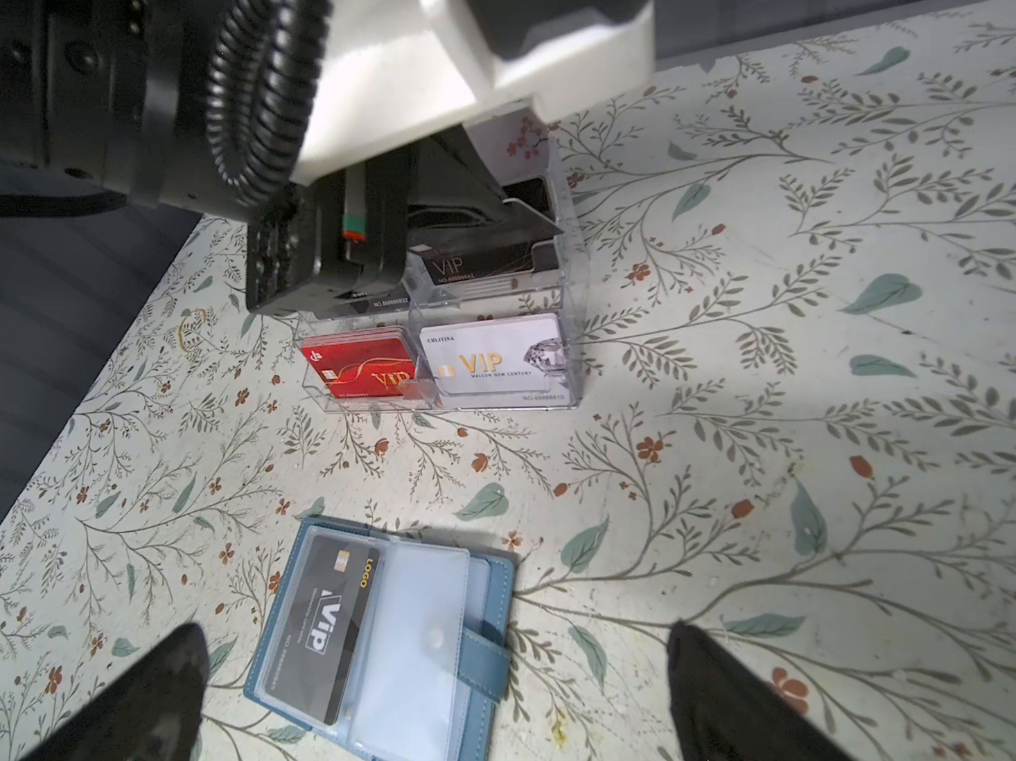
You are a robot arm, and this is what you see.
### Which would be the incorrect pick if the instruction was 'take the one on the left in this view', the black credit card at <322, 624> or the white VIP card at <488, 359>?
the white VIP card

### If this photo were flipped top-to-bottom, would the black credit card at <322, 624> appear to the left or right of the white VIP card at <488, 359>?
left

